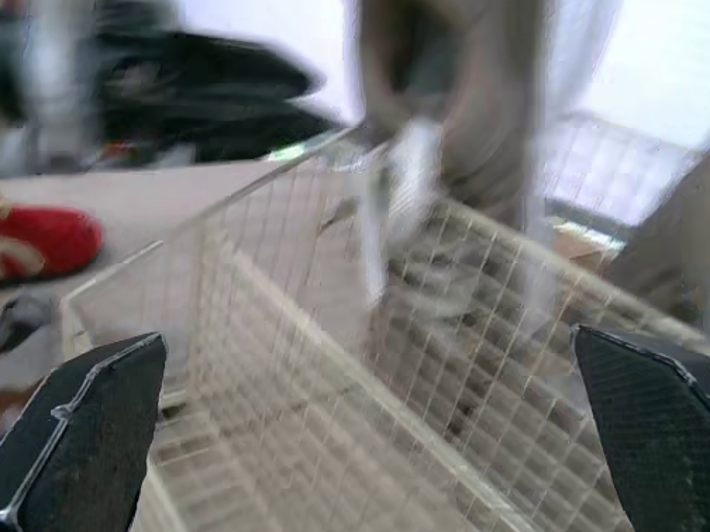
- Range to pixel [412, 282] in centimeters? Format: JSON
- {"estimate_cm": 24.5}
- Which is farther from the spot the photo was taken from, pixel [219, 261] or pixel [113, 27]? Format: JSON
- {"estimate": "pixel [219, 261]"}
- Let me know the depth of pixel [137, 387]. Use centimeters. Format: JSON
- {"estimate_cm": 8.5}
